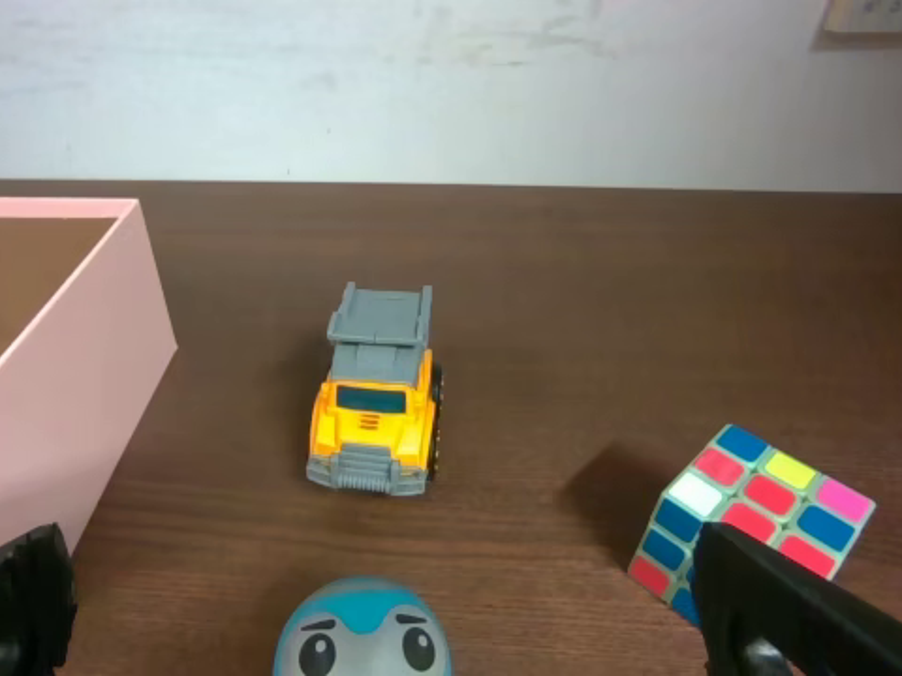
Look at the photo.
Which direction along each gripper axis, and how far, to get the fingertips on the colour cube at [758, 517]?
right by 0.142 m, down by 0.080 m, forward by 0.102 m
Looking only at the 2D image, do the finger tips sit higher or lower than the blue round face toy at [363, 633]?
higher
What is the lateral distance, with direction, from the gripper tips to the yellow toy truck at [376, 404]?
right by 0.003 m
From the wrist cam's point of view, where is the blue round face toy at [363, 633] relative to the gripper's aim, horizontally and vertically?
left by 0.001 m, down by 0.089 m
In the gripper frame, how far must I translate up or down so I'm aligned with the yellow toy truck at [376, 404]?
down by 0.072 m
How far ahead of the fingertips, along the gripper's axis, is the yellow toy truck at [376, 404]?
about 0.167 m
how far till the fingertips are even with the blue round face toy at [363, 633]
about 0.059 m
